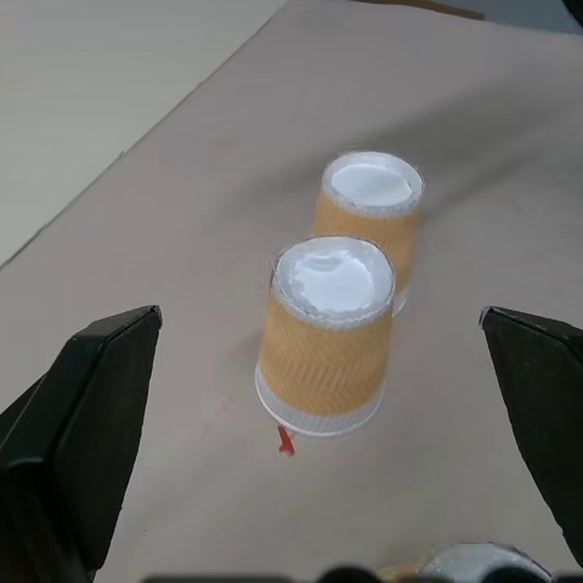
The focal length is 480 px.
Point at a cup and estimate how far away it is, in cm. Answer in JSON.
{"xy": [321, 367], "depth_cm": 21.0}
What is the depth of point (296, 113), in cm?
45.7
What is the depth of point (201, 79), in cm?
50.1
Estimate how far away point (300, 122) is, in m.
0.447
